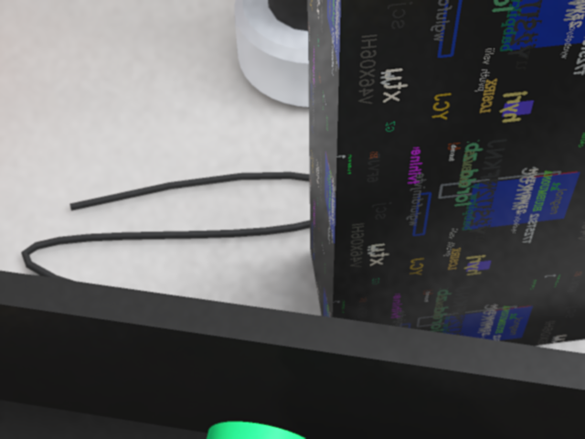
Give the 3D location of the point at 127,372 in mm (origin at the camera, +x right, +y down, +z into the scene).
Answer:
(-54, 50, 304)

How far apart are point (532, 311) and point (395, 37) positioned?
14.9cm

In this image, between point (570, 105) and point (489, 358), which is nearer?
point (570, 105)

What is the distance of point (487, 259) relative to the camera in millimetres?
300

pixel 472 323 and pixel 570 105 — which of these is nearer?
pixel 570 105

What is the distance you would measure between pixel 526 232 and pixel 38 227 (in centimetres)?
20.6

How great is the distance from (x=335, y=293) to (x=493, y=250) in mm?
52

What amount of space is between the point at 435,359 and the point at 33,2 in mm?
314

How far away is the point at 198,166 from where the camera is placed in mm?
410

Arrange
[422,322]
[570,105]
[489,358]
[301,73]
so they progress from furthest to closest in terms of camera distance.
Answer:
[301,73]
[422,322]
[489,358]
[570,105]

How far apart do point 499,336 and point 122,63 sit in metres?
0.225

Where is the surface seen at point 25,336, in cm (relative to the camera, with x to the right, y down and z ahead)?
(-8.5, 3.7, 29.6)

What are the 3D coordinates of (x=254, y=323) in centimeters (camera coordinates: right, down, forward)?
(-1.1, 3.1, 27.5)

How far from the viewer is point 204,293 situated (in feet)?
1.217

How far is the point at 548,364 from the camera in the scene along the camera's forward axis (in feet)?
0.871

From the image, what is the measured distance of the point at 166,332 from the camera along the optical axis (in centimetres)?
27.7

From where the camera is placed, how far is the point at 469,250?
294mm

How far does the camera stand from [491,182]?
268 millimetres

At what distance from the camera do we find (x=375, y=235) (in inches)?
11.08

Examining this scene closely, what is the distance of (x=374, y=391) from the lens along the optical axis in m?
0.284

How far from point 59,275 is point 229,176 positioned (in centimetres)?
8.3

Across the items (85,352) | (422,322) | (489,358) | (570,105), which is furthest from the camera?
(422,322)
